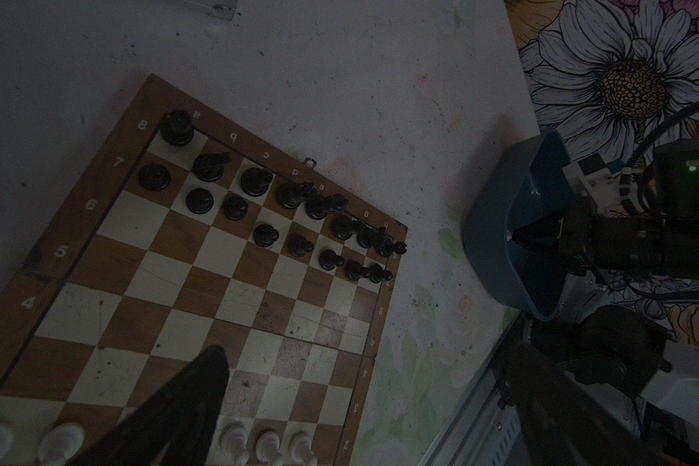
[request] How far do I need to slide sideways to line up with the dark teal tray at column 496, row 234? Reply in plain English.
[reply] Taken left-right from the claw, the dark teal tray at column 496, row 234 is located 145 mm right.
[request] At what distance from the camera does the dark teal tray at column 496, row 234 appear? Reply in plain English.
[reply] The z-distance from the camera to the dark teal tray at column 496, row 234 is 330 mm.
